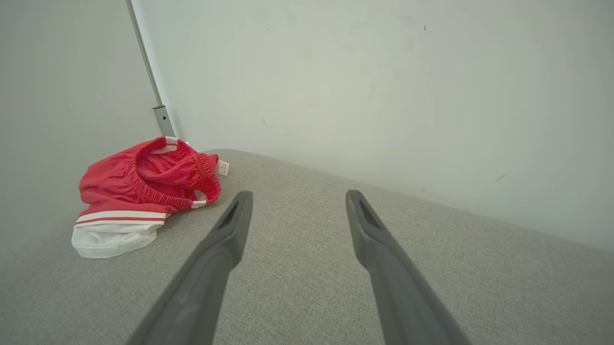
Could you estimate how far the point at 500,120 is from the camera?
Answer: 0.383 m
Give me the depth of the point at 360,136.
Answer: 0.538 m
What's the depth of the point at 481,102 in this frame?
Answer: 0.387 m
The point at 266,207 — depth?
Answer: 0.340 m
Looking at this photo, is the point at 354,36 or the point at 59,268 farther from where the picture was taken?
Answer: The point at 354,36
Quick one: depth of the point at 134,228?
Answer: 0.284 m
